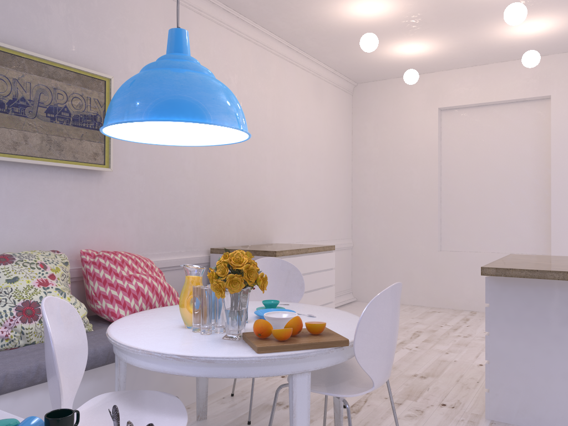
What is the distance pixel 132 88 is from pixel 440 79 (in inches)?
204

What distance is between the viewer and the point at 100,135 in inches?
125

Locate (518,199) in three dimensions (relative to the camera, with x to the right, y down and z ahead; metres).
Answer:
(2.74, -0.16, 5.75)

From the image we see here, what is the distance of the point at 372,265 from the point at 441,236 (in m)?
0.97

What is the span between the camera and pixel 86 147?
10.1 ft

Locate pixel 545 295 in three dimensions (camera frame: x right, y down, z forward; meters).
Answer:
(1.36, 0.43, 2.55)

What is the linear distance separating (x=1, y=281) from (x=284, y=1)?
10.2 ft

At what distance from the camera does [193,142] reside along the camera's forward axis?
2174 millimetres

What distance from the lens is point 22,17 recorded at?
279cm

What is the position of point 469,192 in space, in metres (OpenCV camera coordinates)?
(2.27, -0.25, 6.03)

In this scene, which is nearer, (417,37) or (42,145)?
(42,145)

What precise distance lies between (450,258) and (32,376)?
503 centimetres

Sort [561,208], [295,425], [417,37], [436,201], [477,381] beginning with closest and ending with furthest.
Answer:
[295,425] → [477,381] → [417,37] → [561,208] → [436,201]

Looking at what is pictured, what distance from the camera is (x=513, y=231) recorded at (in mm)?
5767

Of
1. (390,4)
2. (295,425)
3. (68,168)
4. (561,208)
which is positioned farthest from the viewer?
(561,208)

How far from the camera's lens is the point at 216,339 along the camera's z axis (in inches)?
73.7

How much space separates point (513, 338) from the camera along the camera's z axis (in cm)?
263

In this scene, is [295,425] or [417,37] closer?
[295,425]

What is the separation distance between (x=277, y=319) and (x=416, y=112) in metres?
4.86

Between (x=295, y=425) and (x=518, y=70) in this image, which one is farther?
(x=518, y=70)

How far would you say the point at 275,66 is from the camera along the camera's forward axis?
5072 millimetres

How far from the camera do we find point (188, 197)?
3956mm

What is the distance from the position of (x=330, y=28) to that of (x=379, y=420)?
11.7ft
